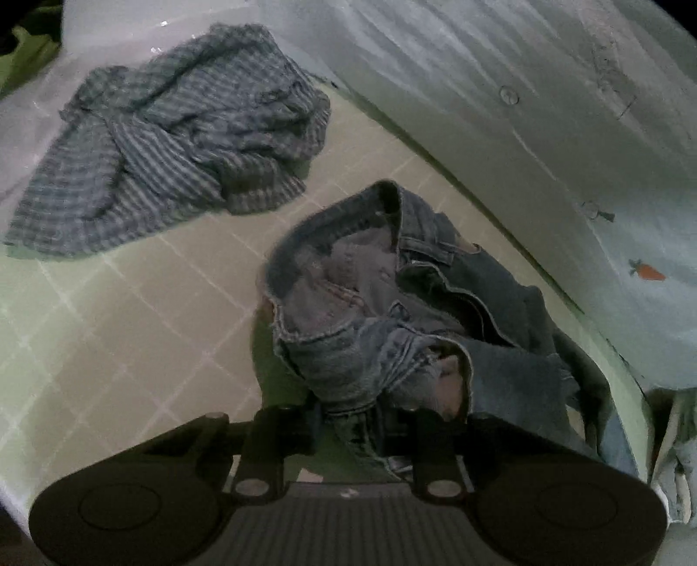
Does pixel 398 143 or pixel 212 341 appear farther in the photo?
pixel 398 143

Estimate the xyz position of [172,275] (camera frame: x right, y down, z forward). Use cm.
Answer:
(-13.4, -1.3, 22.9)

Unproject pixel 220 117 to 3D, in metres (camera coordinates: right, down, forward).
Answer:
(-0.125, -0.183, 0.280)

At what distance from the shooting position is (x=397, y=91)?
0.415m

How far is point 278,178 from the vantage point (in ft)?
0.946

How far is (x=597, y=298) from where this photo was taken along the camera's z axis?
1.414ft

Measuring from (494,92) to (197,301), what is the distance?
43.8 centimetres

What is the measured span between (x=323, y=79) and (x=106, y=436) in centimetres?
59.4

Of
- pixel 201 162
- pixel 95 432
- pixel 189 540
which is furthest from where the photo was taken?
pixel 201 162

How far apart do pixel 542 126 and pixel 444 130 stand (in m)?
0.153

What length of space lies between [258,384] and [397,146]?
0.428 metres

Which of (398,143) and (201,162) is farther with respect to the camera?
(398,143)

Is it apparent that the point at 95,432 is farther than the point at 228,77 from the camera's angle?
No

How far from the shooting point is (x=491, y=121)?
36.2 centimetres

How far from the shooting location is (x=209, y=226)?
265 mm

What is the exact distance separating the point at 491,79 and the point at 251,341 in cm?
43.3

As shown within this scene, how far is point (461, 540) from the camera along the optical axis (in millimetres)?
38

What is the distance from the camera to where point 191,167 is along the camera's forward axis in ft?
0.791

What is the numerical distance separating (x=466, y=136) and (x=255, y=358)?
1.364 ft

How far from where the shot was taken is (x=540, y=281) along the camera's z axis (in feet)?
1.578

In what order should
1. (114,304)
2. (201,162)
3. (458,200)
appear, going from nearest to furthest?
1. (114,304)
2. (201,162)
3. (458,200)

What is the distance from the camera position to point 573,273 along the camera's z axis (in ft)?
1.426

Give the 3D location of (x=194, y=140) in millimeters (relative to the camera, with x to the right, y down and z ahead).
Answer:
(-135, -141, 250)
